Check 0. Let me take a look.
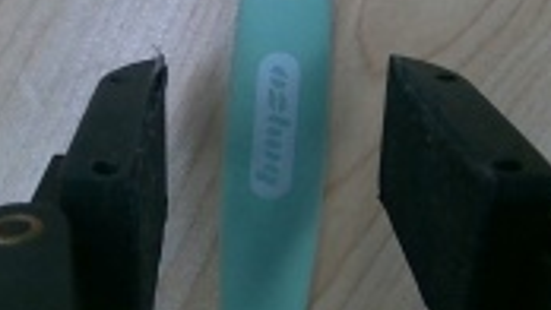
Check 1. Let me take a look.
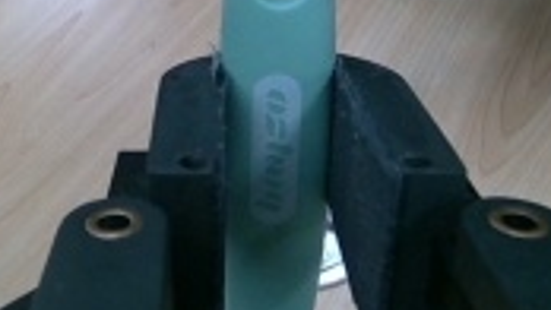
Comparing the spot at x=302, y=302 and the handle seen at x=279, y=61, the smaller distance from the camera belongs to the handle seen at x=279, y=61.
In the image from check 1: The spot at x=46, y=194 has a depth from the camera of 38cm.
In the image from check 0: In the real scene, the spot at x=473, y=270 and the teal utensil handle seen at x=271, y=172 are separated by 5cm, point to point.
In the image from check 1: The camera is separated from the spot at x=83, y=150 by 39cm.
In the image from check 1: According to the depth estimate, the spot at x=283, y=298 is 13cm from the camera.
